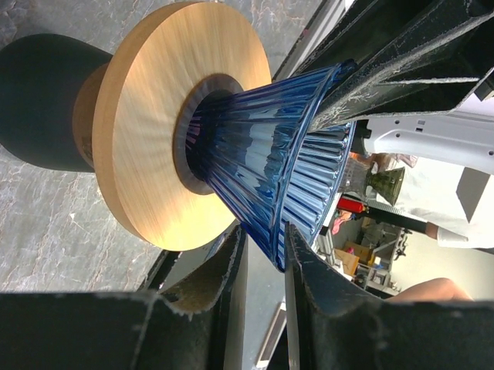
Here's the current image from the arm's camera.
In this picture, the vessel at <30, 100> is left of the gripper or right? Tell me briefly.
To line up with the vessel at <30, 100>, the gripper must shift left.
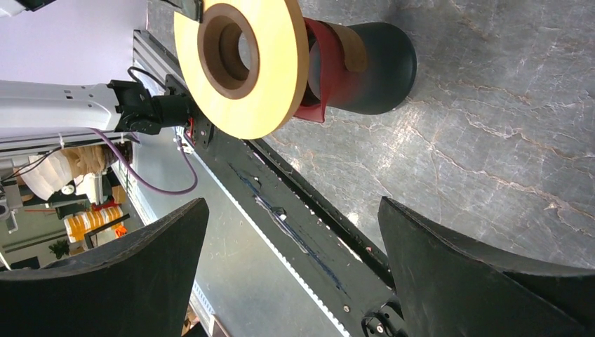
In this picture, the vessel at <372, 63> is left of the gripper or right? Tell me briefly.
To line up with the vessel at <372, 63>, the gripper must shift right.
